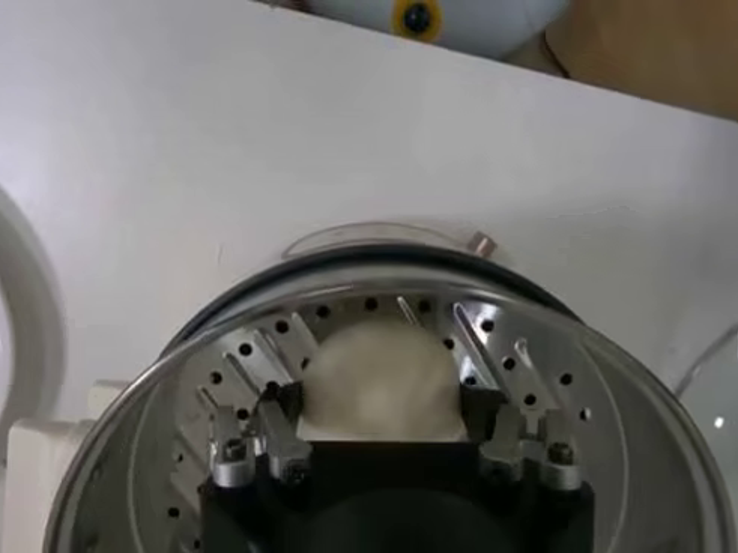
**I wonder if point (66, 383) is further away from the camera than point (541, 341). Yes or no?**
Yes

